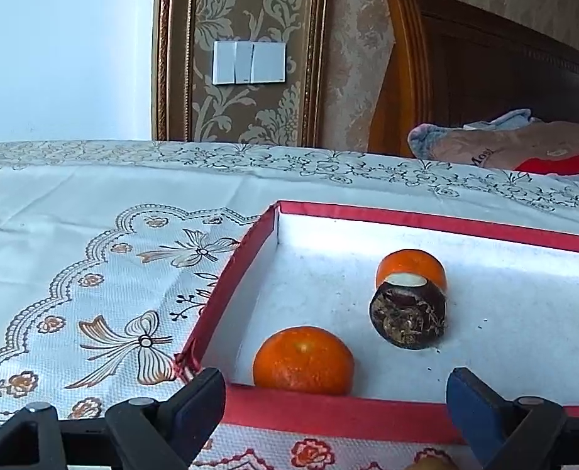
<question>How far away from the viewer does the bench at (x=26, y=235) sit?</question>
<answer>The depth is 35.8 cm.</answer>
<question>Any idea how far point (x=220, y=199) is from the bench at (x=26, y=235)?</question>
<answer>I'd say 18.5 cm.</answer>
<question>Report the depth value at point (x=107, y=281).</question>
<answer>The camera is 30.2 cm from point (x=107, y=281).</answer>
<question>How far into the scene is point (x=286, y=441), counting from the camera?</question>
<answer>Maybe 18.9 cm.</answer>
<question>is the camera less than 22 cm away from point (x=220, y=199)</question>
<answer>No.</answer>
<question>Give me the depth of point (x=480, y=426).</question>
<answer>Point (x=480, y=426) sits about 10.4 cm away.</answer>
